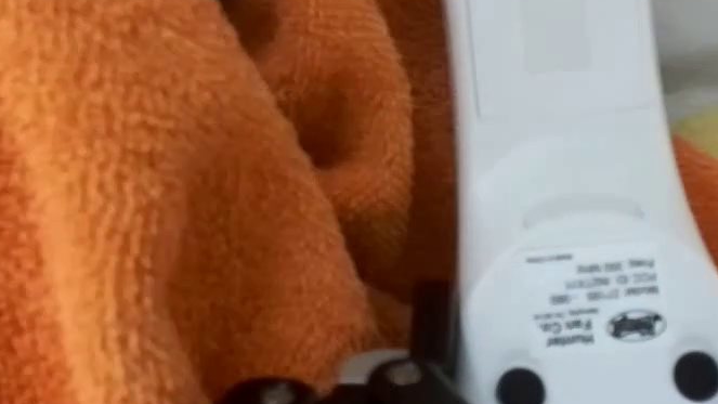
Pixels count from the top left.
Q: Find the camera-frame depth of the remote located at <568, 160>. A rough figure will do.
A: approx. 15 cm
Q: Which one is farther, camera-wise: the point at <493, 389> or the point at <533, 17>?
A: the point at <533, 17>
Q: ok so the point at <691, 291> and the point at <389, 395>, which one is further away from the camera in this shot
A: the point at <691, 291>
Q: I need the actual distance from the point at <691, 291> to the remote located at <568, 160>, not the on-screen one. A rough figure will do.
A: approx. 3 cm
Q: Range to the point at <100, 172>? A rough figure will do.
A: approx. 12 cm
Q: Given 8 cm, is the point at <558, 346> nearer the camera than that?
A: no
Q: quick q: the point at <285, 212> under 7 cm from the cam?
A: no
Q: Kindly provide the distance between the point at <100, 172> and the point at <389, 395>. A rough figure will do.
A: approx. 5 cm
